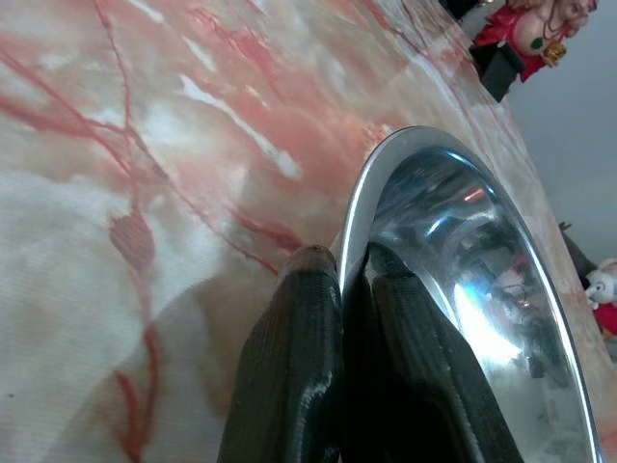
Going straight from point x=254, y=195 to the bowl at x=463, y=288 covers 11.3 cm.
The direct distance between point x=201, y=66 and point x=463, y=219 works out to 15.1 cm.
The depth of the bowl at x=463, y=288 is 19.6 cm.
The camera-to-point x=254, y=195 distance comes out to 18.1 cm.
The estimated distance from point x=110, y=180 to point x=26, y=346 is 6.0 cm.
